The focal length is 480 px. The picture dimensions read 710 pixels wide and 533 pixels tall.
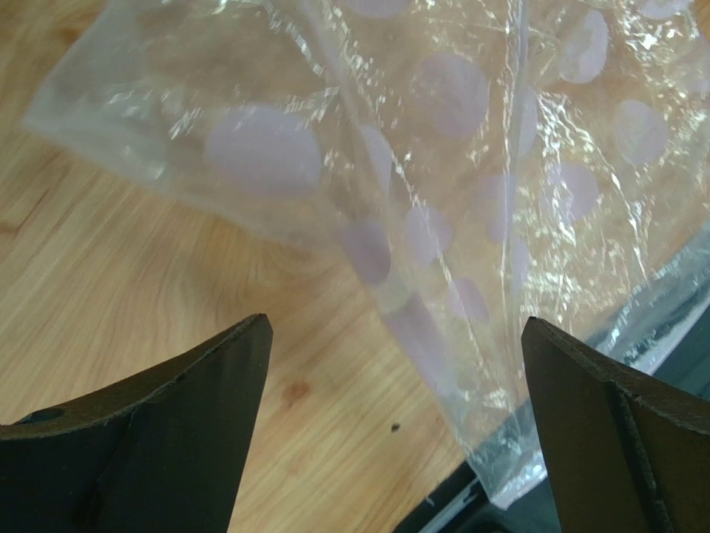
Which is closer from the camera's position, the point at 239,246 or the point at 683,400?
the point at 683,400

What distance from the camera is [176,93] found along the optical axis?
0.184 metres

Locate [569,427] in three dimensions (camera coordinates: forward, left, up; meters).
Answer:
(0.108, -0.050, -0.038)

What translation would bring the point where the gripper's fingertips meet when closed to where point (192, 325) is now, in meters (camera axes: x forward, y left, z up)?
(0.080, 0.087, -0.007)

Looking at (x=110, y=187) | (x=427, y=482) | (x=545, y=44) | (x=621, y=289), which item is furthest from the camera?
(x=427, y=482)

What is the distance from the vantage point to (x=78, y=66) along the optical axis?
0.603 feet

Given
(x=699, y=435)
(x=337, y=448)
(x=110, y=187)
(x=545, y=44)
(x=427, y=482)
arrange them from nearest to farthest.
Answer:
(x=699, y=435)
(x=545, y=44)
(x=110, y=187)
(x=337, y=448)
(x=427, y=482)

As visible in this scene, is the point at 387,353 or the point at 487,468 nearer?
the point at 387,353

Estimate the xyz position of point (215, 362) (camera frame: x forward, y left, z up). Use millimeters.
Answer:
(110, 31, -21)

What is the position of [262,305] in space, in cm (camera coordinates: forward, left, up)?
(23.1, 4.3, -1.8)

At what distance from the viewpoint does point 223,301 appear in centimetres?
22.7

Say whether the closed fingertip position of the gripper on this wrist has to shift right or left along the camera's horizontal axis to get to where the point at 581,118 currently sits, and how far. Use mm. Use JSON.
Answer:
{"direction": "right", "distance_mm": 76}

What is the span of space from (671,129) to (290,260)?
0.174 m

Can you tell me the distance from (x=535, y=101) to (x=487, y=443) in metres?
0.195

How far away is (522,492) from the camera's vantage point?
28.7 cm

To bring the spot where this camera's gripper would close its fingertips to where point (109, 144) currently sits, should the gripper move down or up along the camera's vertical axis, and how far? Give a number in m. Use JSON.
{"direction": "up", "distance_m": 0.067}

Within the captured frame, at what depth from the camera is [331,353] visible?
24.7 cm

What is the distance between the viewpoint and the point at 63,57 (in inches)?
7.21

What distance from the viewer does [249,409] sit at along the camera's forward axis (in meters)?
0.135

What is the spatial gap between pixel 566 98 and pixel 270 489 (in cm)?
24.6

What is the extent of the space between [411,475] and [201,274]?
0.173 metres

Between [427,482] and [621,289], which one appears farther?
[427,482]

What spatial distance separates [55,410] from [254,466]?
19.7 centimetres

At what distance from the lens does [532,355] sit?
0.138 m

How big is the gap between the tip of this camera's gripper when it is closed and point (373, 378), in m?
0.115

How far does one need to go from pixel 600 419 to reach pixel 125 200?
0.191 metres

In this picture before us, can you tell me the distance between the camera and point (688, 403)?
8.0 centimetres
